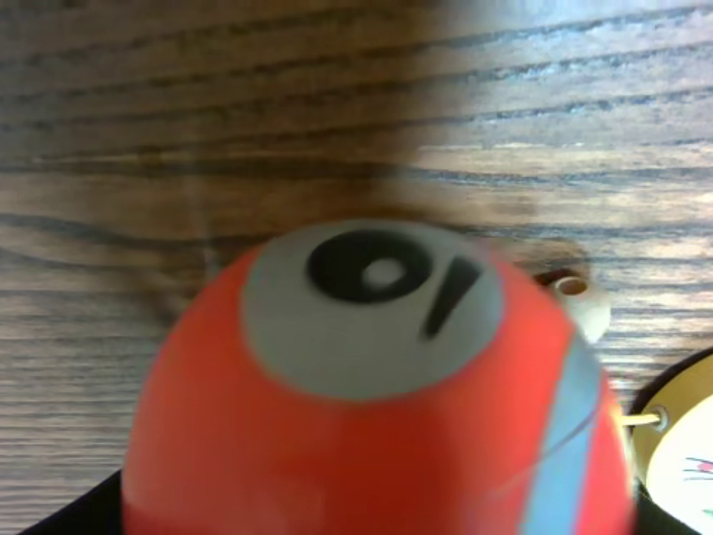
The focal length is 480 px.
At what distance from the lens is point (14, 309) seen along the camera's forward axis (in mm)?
89

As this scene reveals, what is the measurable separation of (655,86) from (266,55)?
5.3cm

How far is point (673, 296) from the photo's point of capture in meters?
0.08

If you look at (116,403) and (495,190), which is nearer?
(495,190)

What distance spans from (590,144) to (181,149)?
0.196ft

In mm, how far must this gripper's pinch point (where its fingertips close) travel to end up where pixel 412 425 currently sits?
47

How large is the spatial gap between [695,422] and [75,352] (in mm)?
120

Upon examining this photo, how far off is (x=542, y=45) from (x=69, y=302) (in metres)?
0.09

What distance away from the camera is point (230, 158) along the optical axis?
72 mm

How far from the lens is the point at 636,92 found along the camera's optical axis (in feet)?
0.21

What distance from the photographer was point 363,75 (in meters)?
0.07

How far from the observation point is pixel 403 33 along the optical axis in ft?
0.20

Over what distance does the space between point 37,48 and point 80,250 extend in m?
0.03

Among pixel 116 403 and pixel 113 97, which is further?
pixel 116 403

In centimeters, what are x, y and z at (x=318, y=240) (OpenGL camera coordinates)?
(-0.6, 0.4, -7.4)

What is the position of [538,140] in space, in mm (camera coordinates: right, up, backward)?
(26, 18, -69)

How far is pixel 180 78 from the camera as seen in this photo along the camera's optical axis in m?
0.07

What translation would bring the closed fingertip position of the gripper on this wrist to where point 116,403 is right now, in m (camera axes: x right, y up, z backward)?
(-0.053, 0.005, -0.008)

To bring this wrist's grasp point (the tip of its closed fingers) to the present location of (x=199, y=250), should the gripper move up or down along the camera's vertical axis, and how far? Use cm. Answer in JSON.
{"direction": "up", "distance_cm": 3.7}

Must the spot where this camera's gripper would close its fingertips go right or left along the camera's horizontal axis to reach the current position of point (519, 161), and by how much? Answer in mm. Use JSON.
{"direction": "right", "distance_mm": 22}

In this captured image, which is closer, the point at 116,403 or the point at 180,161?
the point at 180,161

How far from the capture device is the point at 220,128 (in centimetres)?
7.0

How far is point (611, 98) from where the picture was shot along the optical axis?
0.07 meters

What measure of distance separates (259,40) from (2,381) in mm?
87

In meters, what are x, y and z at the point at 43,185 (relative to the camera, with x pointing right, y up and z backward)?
(-0.048, 0.013, -0.075)
